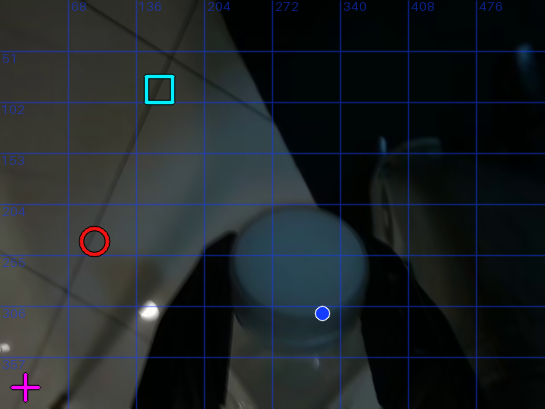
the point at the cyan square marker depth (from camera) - 65.7 centimeters.
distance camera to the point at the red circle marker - 81.8 centimeters.
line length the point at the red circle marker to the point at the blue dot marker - 86.4 centimeters.
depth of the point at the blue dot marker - 7.7 centimeters.
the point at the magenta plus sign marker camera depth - 88.4 centimeters.
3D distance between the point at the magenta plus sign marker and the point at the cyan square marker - 84.2 centimeters.
